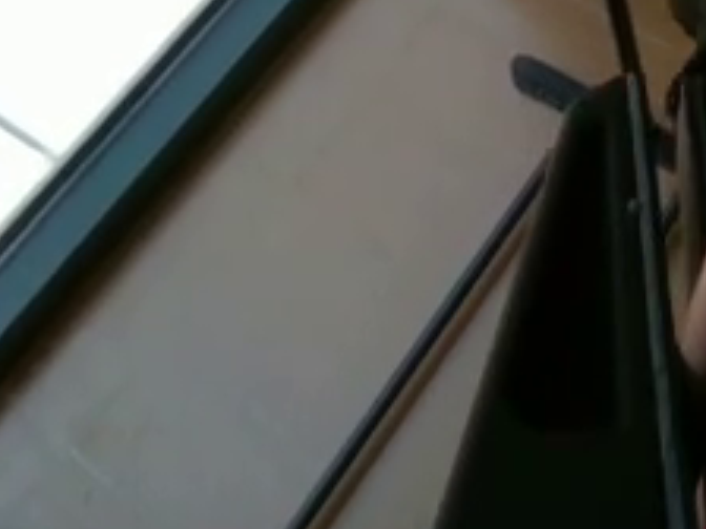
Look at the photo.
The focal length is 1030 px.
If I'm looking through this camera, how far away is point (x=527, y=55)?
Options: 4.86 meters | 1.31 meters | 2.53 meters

1.31 meters

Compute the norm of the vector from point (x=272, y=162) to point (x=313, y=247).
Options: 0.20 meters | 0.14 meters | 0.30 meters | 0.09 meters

0.14 meters

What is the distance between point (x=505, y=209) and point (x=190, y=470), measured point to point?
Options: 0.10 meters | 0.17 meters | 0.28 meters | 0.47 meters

0.47 meters

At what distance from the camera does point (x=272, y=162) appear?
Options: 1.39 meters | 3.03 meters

1.39 meters

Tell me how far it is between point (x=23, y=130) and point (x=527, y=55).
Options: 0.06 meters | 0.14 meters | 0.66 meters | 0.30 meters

0.66 meters

